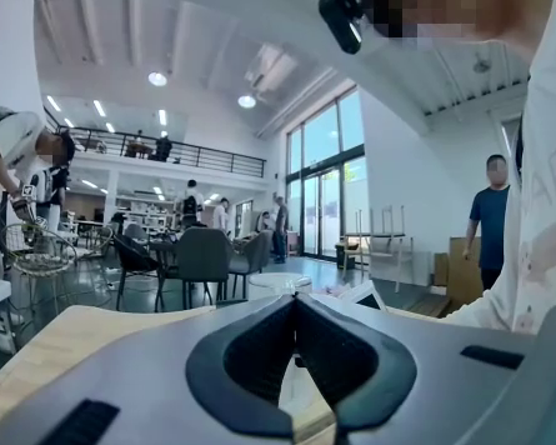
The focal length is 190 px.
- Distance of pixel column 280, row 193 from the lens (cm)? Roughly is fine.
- around 562 cm
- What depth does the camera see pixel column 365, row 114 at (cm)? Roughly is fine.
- around 347 cm
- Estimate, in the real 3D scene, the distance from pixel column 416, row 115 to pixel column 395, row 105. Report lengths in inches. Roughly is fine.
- around 22 in
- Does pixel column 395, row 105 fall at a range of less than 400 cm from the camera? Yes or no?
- yes
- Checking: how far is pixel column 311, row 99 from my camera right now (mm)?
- around 4369 mm
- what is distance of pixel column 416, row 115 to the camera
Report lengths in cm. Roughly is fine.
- around 212 cm
